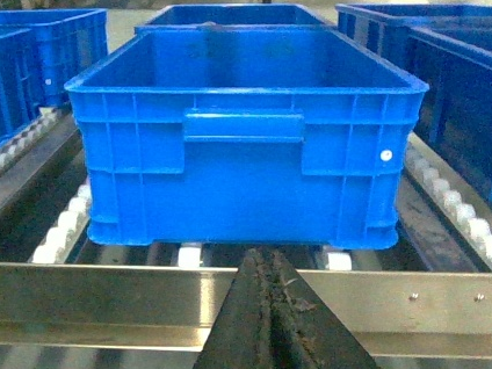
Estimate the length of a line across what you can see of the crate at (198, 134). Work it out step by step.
Real size: about 29.0 cm
Edges: (83, 133), (407, 138)
Size in pixels = sqrt((407 - 83)^2 + (138 - 133)^2) = 324 px
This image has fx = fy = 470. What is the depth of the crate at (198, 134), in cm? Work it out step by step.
Distance = focal length * real size / size in pixels = 470 * 29.0 / 324 = 42.1 cm
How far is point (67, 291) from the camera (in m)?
0.421
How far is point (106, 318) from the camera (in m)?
0.431
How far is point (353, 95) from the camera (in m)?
0.391
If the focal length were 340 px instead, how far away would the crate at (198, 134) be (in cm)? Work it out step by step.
Distance = focal length * real size / size in pixels = 340 * 29.0 / 324 = 30.4 cm
